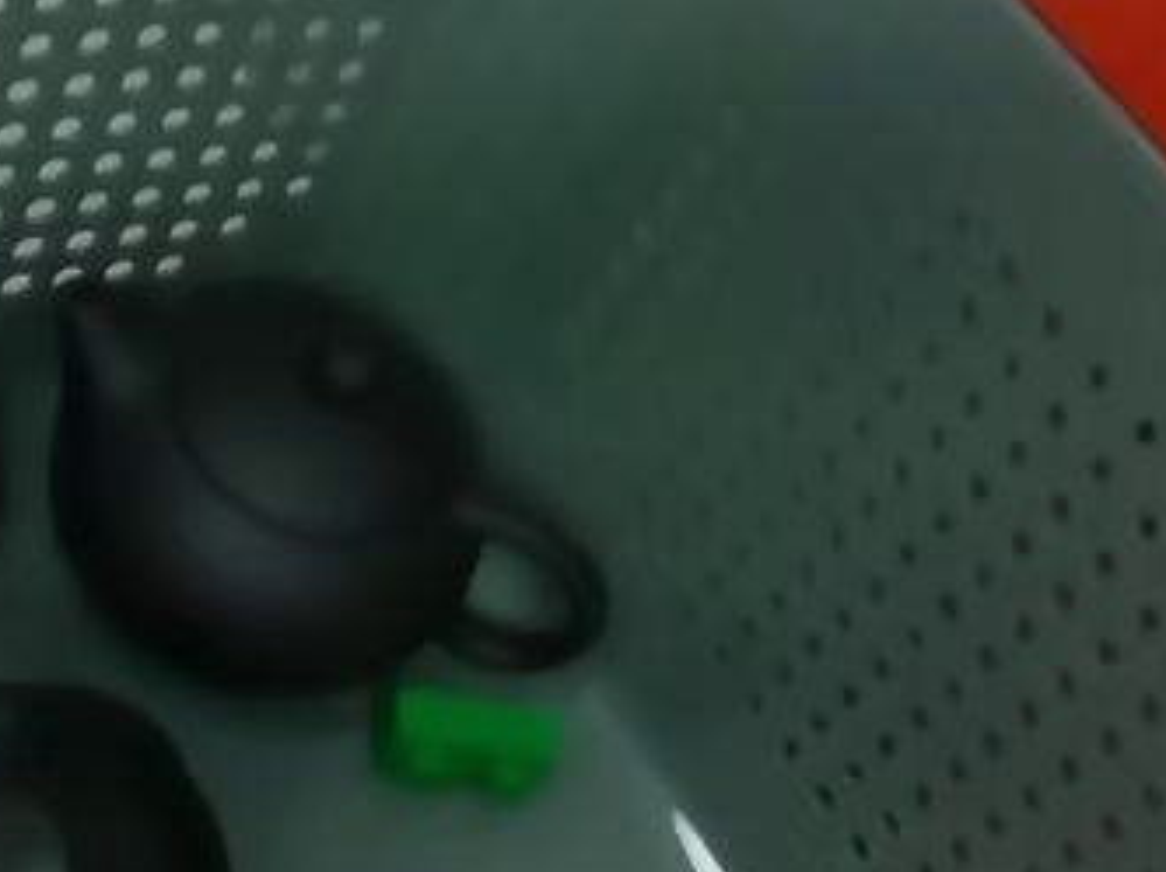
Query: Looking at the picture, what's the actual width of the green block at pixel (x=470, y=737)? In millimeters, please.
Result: 17 millimeters
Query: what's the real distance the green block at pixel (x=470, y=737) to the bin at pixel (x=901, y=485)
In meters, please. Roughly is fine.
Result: 0.09 meters
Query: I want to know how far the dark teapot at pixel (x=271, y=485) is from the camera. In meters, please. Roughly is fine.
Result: 0.36 meters
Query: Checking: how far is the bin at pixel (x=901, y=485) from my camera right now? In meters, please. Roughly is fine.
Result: 0.34 meters
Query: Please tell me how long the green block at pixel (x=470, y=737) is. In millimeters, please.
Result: 35 millimeters
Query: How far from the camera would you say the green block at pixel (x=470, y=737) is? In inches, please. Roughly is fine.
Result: 15 inches
